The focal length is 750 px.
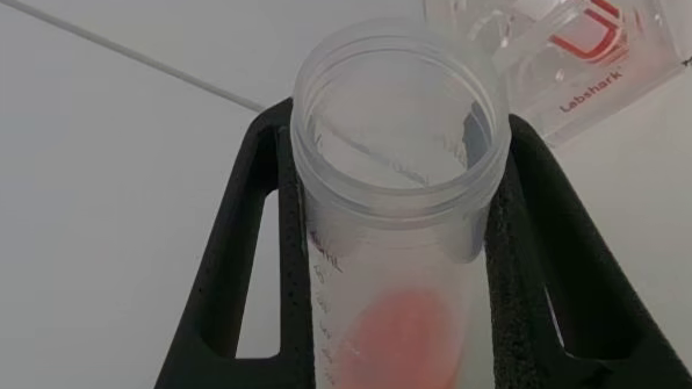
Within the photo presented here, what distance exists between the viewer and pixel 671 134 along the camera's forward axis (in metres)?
0.356

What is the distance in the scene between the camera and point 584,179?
38.8 cm

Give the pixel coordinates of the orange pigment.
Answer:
[397, 376]

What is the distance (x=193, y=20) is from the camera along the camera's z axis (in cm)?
41.6

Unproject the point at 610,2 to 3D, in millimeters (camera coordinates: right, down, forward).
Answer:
(127, -92, 358)

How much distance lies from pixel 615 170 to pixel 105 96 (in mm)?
255

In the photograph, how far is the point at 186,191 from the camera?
37.1 centimetres

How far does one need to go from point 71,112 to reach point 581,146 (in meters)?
0.257

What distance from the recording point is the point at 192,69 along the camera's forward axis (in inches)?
15.85

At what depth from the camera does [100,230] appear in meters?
0.336

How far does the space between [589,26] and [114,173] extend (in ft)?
0.756

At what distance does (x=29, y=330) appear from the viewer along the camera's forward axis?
302 mm

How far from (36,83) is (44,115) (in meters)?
0.017

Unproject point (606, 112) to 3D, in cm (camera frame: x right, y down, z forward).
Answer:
(13.2, -4.2, 38.1)

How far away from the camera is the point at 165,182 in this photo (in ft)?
1.202
